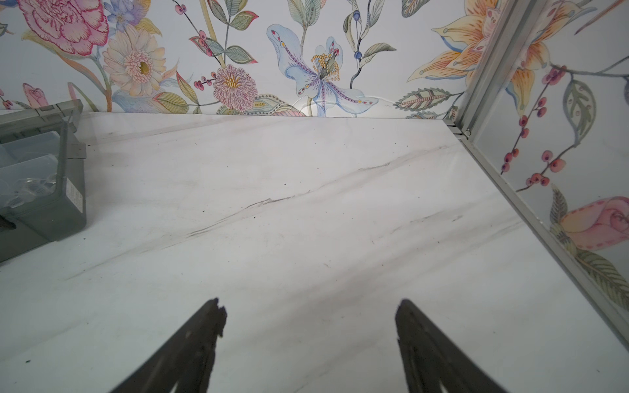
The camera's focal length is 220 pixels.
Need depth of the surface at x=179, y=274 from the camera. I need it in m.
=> 0.202 metres.
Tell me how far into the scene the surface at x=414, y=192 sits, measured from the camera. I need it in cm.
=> 27.5 centimetres.
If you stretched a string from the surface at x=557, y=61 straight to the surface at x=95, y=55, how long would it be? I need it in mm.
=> 759 millimetres.
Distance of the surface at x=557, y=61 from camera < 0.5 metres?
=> Yes.
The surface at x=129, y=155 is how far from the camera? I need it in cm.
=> 33.7 centimetres.
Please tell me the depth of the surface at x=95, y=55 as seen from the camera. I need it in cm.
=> 43.1 centimetres.
